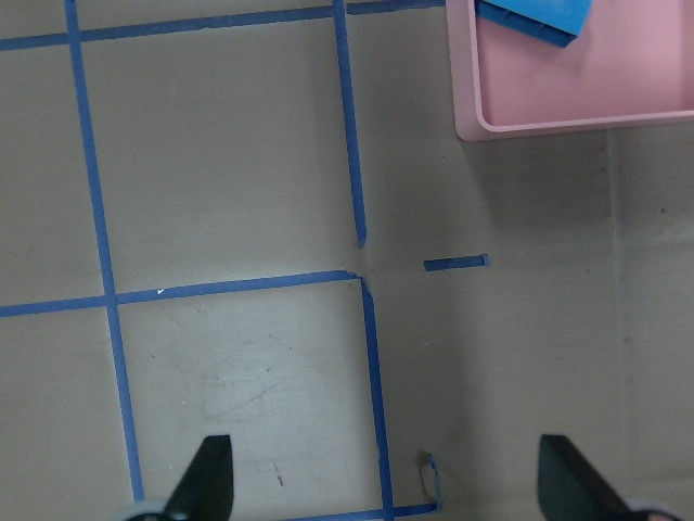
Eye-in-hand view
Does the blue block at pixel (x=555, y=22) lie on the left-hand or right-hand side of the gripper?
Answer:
right
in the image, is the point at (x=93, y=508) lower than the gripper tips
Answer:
yes
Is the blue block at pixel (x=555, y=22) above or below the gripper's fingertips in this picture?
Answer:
above
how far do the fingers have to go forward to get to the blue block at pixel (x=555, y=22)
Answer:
around 29.4 cm
